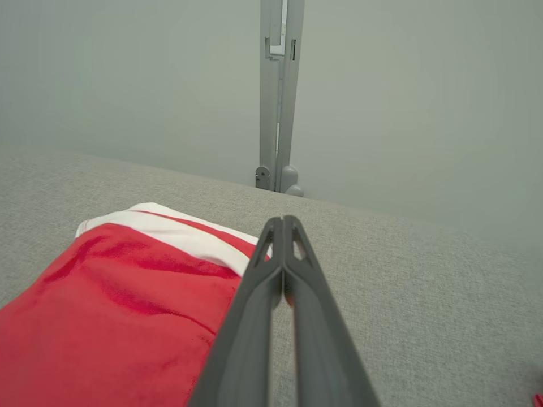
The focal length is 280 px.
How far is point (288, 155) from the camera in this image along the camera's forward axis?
58.8cm

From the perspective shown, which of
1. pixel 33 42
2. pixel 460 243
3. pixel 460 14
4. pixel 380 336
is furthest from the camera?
pixel 33 42

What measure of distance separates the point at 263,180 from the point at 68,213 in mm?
416

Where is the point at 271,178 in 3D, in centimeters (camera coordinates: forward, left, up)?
(63.0, 0.1, 5.5)

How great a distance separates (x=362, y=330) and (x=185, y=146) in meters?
0.576

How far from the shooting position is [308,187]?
624 millimetres

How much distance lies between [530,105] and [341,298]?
47.1 centimetres

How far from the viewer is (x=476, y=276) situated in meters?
0.216

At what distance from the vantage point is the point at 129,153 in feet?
2.328

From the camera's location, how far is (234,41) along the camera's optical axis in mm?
474

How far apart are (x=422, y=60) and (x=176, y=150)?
0.529 metres

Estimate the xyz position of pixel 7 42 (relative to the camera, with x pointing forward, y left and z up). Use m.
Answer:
(0.569, 0.576, 0.353)

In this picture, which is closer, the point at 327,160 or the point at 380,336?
the point at 380,336

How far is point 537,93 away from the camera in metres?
0.404

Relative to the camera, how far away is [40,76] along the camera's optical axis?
0.614 meters

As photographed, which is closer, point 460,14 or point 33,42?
point 460,14

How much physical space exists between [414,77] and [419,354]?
422 mm

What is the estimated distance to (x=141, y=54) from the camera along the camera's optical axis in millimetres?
527

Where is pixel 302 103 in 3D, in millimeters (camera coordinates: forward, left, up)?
(514, -57, 185)

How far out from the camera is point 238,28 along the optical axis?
1.509 feet

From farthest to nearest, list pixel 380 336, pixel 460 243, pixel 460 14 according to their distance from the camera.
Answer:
pixel 460 14 > pixel 460 243 > pixel 380 336

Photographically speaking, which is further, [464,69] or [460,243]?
[464,69]

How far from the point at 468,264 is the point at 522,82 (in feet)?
1.190
